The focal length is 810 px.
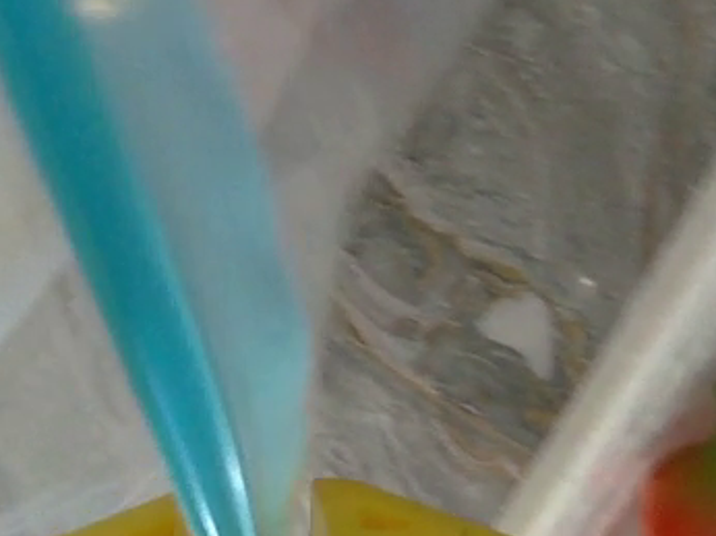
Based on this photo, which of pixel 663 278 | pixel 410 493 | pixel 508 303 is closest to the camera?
pixel 663 278

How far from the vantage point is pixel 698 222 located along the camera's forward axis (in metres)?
0.190

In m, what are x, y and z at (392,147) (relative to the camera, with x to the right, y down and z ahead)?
(0.009, -0.034, 0.229)

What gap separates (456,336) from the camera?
225mm

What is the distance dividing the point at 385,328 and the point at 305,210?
0.044 meters

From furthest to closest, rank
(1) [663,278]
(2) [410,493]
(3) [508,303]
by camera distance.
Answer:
(2) [410,493], (3) [508,303], (1) [663,278]

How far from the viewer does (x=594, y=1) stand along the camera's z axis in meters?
0.196

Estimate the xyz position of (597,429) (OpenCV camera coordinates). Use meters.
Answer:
(0.057, 0.039, 0.207)

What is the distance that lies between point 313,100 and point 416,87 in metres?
0.035

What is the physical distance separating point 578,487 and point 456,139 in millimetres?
93

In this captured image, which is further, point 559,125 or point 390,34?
point 390,34

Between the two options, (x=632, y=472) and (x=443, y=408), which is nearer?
(x=632, y=472)

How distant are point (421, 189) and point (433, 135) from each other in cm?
1.5

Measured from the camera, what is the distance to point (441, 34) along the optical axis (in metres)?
0.217

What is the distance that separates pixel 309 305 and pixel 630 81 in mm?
112

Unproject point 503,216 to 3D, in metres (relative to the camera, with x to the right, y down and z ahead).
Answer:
(0.037, -0.014, 0.214)

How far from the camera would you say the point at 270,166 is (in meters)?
0.253

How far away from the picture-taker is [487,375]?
22.1 cm

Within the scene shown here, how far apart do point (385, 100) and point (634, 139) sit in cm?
6.8

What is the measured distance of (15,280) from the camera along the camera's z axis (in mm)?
333

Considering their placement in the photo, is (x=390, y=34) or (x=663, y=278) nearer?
(x=663, y=278)

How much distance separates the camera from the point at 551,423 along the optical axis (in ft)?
0.700

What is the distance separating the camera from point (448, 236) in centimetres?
22.3
